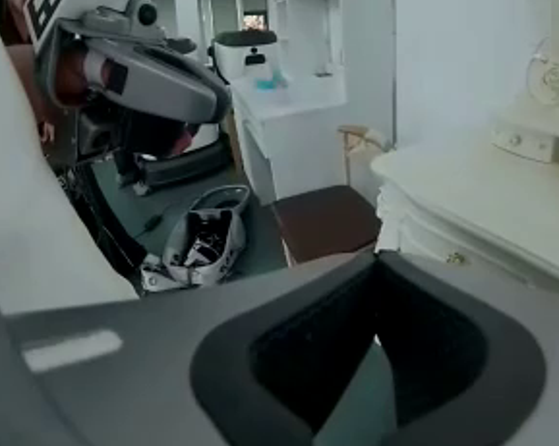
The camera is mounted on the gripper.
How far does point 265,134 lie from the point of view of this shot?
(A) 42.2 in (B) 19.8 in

A

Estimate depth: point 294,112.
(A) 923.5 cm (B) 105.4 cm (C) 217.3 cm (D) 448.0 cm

B

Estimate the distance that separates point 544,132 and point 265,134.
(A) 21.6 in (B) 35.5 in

B

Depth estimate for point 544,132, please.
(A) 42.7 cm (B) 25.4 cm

A

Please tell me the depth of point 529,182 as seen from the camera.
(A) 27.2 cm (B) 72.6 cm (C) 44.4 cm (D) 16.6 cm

C

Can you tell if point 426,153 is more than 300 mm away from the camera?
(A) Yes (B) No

A

